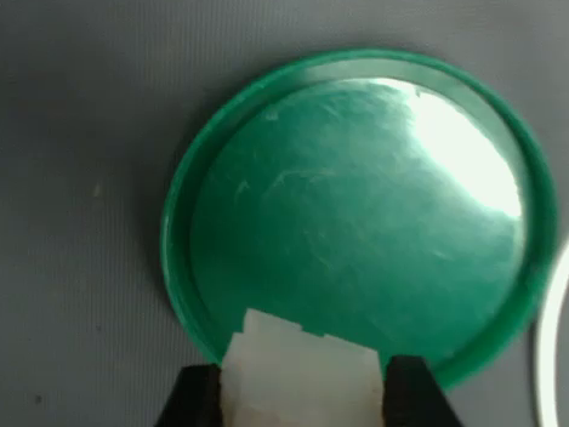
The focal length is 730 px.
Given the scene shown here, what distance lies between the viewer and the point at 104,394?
0.185m

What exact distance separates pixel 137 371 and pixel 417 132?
0.293ft

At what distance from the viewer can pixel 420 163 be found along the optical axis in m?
0.162

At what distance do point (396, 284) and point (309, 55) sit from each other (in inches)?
2.24

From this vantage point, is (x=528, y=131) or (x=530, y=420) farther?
(x=530, y=420)

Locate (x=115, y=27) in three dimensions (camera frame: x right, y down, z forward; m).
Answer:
(-0.035, -0.039, 0.153)

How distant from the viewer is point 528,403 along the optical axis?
0.188m

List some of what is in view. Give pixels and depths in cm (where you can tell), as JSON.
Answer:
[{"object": "green lid", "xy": [359, 210], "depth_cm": 16.6}, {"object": "white terminal", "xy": [301, 410]}]

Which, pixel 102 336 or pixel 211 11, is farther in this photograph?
pixel 102 336

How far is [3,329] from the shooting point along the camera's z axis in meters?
0.177

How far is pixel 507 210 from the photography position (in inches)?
6.55

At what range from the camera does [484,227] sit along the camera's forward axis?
168 mm

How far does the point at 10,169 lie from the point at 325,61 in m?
0.073

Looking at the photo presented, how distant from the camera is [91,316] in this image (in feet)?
0.579

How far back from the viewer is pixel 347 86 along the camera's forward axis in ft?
0.512

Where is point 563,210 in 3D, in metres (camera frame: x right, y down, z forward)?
(0.063, -0.001, 0.168)

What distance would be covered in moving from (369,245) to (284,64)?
0.045 meters
